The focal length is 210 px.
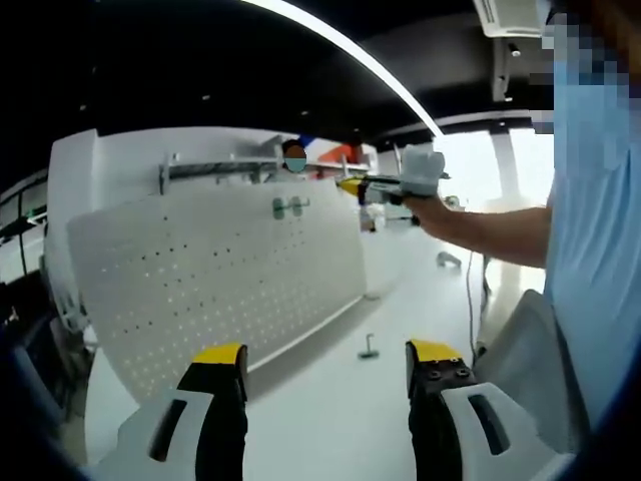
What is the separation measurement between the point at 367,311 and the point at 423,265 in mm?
437

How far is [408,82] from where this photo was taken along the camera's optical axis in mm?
2615

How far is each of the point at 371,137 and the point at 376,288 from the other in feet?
16.002

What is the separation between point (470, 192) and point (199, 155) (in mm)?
5577

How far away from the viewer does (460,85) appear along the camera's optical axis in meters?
2.463

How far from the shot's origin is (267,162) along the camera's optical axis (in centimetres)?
272.1

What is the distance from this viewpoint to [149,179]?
1871 millimetres

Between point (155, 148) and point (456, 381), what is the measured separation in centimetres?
312.1

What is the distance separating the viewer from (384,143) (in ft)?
16.655

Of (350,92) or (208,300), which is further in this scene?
(350,92)

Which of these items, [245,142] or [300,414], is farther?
[245,142]

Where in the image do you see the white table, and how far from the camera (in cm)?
(331, 400), 28.6 cm

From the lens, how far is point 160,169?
75.10 inches

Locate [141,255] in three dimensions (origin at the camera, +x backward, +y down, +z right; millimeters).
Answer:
(-239, 16, -282)

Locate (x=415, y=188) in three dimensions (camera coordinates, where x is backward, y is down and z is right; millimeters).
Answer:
(-307, -88, 144)

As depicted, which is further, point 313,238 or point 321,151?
point 321,151

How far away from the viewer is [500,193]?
3.723 metres

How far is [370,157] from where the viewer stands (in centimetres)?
479.2
